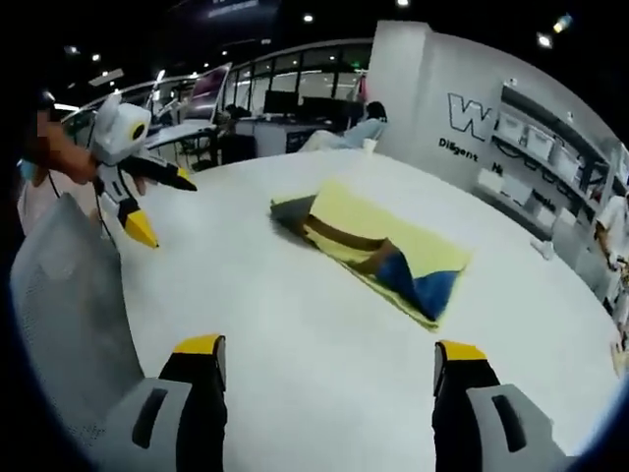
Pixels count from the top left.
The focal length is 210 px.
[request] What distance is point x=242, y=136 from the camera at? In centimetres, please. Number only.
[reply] 226.8
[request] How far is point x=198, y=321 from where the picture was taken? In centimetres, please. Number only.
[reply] 18.3
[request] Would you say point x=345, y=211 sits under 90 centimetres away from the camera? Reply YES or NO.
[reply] YES
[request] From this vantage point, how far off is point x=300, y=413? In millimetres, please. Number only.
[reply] 132
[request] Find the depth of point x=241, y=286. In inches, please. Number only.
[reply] 9.2
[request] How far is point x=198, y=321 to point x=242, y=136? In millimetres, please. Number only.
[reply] 2737
